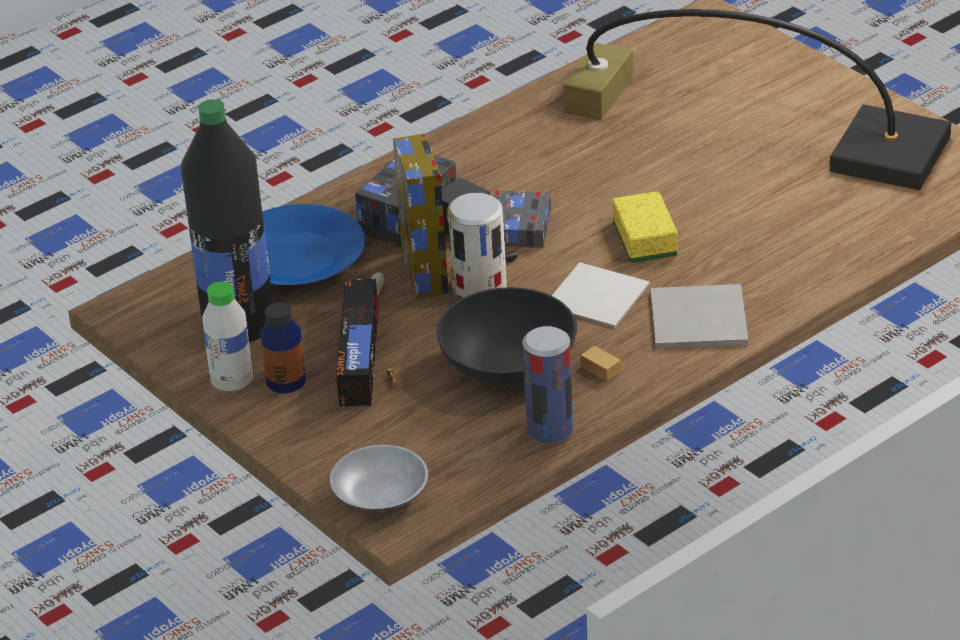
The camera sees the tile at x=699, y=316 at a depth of 3.4 m.
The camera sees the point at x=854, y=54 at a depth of 3.6 m.
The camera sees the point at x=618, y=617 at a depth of 2.7 m.
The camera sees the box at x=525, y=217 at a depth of 3.5 m.
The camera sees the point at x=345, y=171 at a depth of 5.2 m.
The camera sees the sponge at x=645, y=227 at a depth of 3.5 m.
